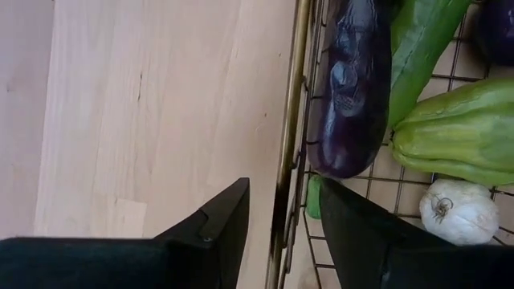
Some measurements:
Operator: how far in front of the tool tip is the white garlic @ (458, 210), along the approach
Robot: Roughly 5.3 centimetres.
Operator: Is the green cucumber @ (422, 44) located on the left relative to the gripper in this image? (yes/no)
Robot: No.
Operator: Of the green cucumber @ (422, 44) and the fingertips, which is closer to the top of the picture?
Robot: The green cucumber @ (422, 44) is nearer the top of the picture than the fingertips.
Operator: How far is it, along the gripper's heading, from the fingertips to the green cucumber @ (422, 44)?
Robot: I'd say 7.0 centimetres.
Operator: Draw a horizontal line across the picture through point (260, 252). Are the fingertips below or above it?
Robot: The fingertips appear above point (260, 252) in the picture.
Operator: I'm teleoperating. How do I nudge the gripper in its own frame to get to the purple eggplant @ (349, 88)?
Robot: Move the gripper 3.8 centimetres right, 3.7 centimetres up and 4.5 centimetres forward.
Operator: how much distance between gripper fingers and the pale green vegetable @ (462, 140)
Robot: 12.7 centimetres.
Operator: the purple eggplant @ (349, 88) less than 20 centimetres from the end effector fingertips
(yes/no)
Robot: Yes.
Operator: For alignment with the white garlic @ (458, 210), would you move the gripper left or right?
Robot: Pretty sure it's right.
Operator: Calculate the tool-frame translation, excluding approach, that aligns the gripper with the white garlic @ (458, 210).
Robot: To line the gripper up with the white garlic @ (458, 210) in its own frame, it should move 12.5 centimetres right and 4.4 centimetres down.
